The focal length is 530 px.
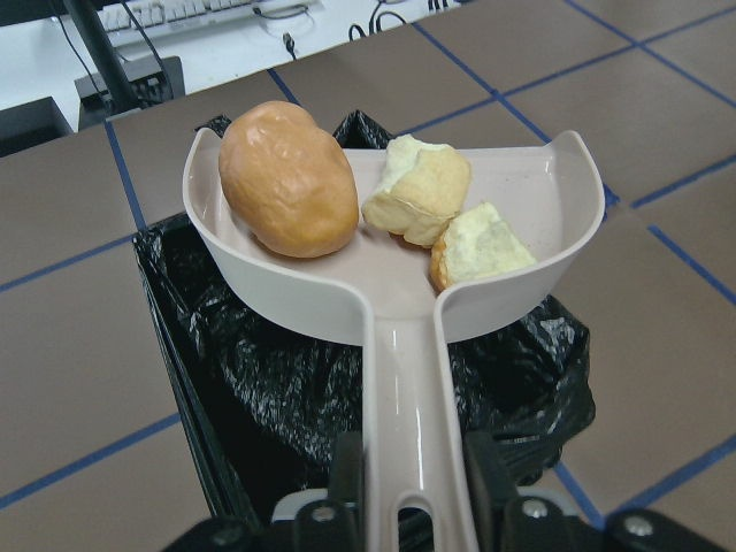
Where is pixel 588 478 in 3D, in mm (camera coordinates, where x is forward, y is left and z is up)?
(408, -166, -154)

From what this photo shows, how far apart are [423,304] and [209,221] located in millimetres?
106

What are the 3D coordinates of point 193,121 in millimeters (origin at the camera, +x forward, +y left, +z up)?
(714, 238, 210)

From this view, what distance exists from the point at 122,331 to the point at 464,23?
0.664m

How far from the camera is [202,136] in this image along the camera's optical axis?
0.828ft

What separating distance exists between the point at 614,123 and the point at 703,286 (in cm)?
25.1

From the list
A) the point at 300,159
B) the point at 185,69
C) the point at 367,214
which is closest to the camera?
the point at 300,159

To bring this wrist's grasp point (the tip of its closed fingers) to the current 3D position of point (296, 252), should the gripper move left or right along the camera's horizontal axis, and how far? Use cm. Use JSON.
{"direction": "left", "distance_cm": 4.7}

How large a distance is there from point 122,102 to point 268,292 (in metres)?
0.788

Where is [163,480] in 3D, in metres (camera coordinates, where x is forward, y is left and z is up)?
(0.428, 0.166, -0.162)

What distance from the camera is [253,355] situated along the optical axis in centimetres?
46.4

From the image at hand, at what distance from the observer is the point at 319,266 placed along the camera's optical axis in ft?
0.843

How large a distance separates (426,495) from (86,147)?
0.709 meters

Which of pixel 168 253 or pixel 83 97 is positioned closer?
pixel 168 253

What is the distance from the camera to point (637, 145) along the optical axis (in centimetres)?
63.3

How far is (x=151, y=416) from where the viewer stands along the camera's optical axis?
0.462 m

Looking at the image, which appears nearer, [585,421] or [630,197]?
[585,421]

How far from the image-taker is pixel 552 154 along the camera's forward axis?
29.1 centimetres

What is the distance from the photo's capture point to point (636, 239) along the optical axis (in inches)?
21.49

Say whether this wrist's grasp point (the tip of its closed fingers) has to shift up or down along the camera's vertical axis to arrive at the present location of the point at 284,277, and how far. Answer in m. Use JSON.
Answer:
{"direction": "up", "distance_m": 0.058}

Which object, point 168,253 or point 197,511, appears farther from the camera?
point 168,253

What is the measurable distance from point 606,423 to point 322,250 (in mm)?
311

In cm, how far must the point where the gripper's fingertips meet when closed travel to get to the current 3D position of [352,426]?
25.9

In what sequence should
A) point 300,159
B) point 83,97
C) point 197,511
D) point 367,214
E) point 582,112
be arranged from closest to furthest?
point 300,159
point 367,214
point 197,511
point 582,112
point 83,97

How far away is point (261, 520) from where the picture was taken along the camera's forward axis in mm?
381

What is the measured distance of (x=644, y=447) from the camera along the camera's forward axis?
0.419 metres

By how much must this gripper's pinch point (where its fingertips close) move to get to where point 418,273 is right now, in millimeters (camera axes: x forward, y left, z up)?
(97, -10, 60)
